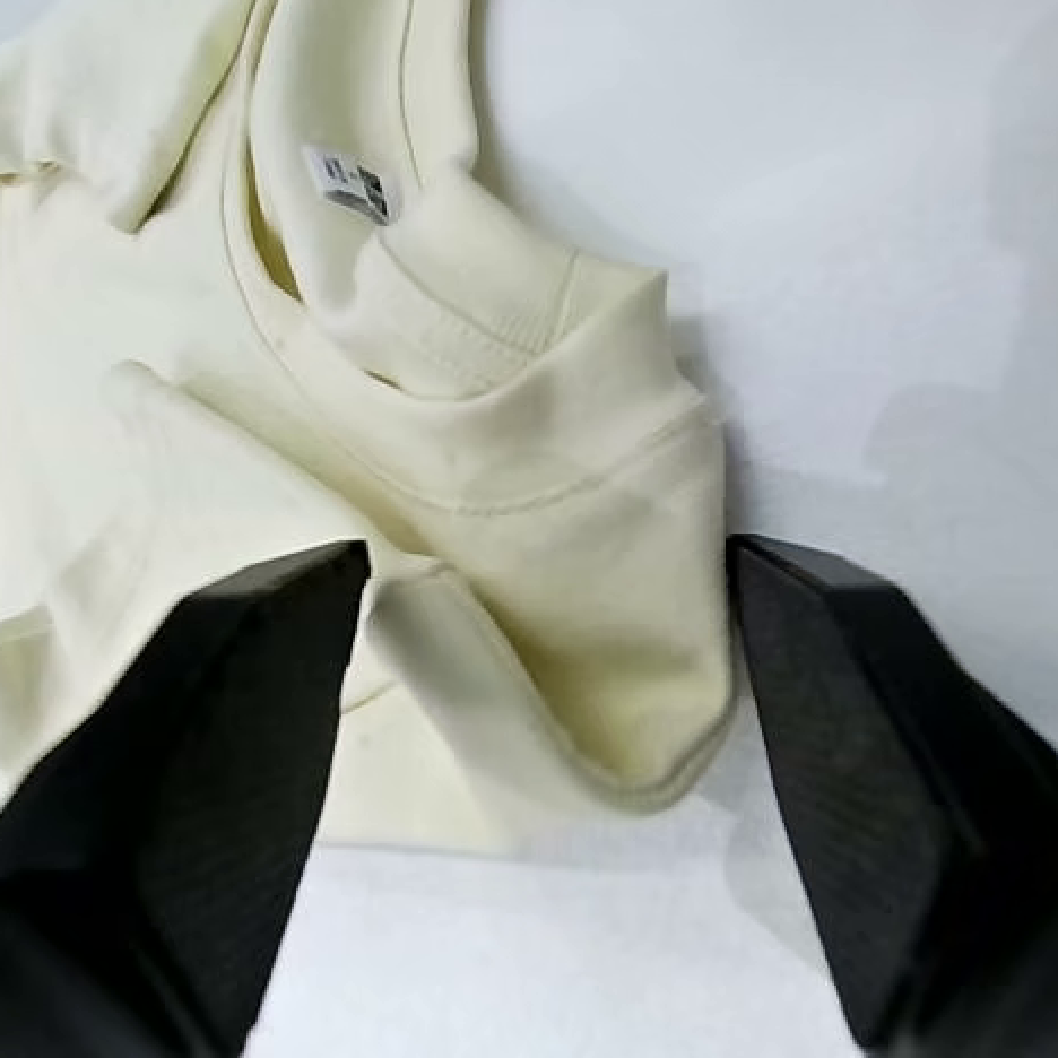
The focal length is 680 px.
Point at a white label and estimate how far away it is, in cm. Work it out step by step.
Location: (353, 181)
Opposite edges: (309, 163), (390, 202)
Size in pixels = √((390 − 309)² + (202 − 163)²) = 90 px
True size ≈ 1.6 cm
Distance = focal length × true size / size in pixels = 680 × 1.6 / 90 = 12.1 cm
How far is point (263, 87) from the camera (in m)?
0.124
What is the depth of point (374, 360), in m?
0.113
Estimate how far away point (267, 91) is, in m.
0.124
